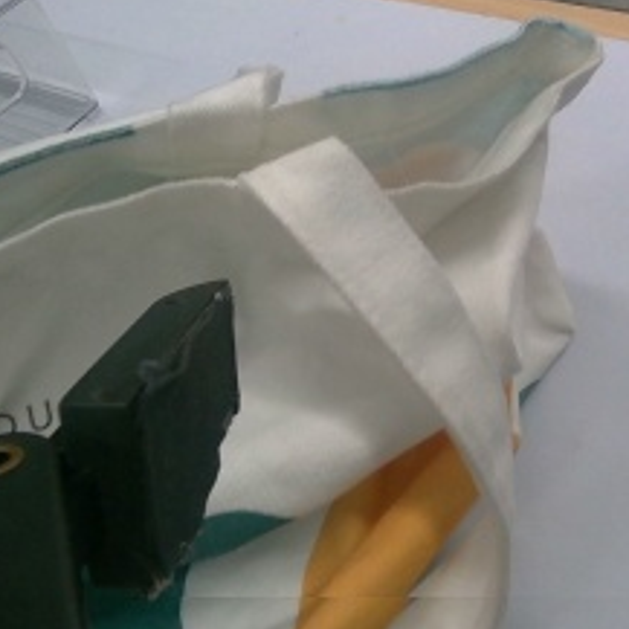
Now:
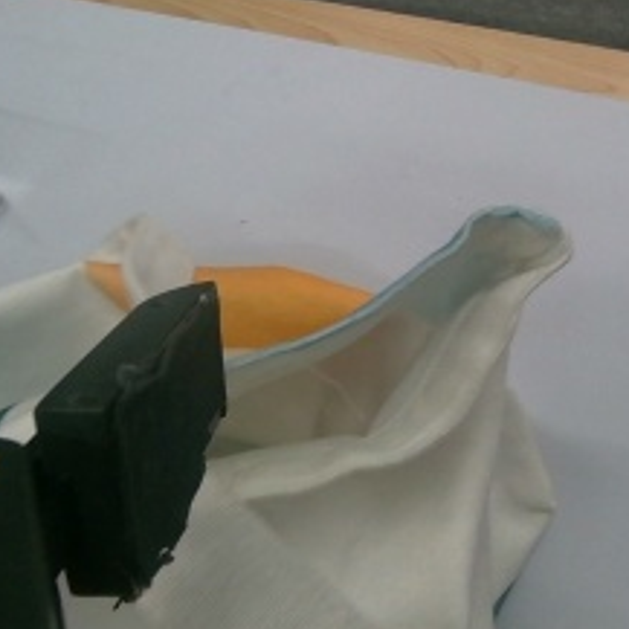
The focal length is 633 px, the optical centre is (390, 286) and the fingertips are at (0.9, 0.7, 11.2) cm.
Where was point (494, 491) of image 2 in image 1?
[521, 314]
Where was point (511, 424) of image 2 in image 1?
[539, 257]
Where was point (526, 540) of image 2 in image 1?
[549, 351]
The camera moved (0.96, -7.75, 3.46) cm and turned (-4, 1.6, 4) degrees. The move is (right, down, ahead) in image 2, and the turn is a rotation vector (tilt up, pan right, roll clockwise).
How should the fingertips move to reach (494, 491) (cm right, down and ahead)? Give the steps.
Match in image 1: (521, 314)
Lens distortion: small
With the camera's turn undone = (521, 314) rotated by (4, -1.6, -4) degrees = (503, 261)
Parallax in y = 261 - 491 = -230 px
Pixels from centre = 261 - 286 = -25 px
Depth = (focal length * move down - pixels from centre * move ahead) / parallax = (633 * (-7.75) - (-25) * 3.46) / (-230) = (-4905.75 - (-86.5)) / (-230) = -4819.25 / (-230) = 21.0 cm
Right of the camera = (x - centre x) * depth / focal length = (494 - 390) * 21.0 / 633 = 3.5 cm
Down from the camera = (y - centre y) * depth / focal length = (491 - 286) * 21.0 / 633 = 6.8 cm
Offset = (right, down, depth) - fingertips = (3.5, 6.8, 21.0) - (0.9, 0.7, 11.2) = (2.6, 6.1, 9.8) cm
Between the fingers? no
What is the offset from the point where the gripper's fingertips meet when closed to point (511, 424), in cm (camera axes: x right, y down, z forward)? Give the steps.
Match in image 1: (539, 257)
Lens distortion: small
With the camera's turn undone = (539, 257) rotated by (4, -1.6, -4) degrees = (517, 203)
Parallax in y = 203 - 424 = -221 px
Pixels from centre = 203 - 286 = -83 px
Depth = (focal length * move down - pixels from centre * move ahead) / parallax = (633 * (-7.75) - (-83) * 3.46) / (-221) = (-4905.75 - (-287.18)) / (-221) = -4618.57 / (-221) = 20.9 cm
Right of the camera = (x - centre x) * depth / focal length = (511 - 390) * 20.9 / 633 = 4.0 cm
Down from the camera = (y - centre y) * depth / focal length = (424 - 286) * 20.9 / 633 = 4.6 cm
Offset = (right, down, depth) - fingertips = (4.0, 4.6, 20.9) - (0.9, 0.7, 11.2) = (3.1, 3.9, 9.7) cm
Between the fingers? no
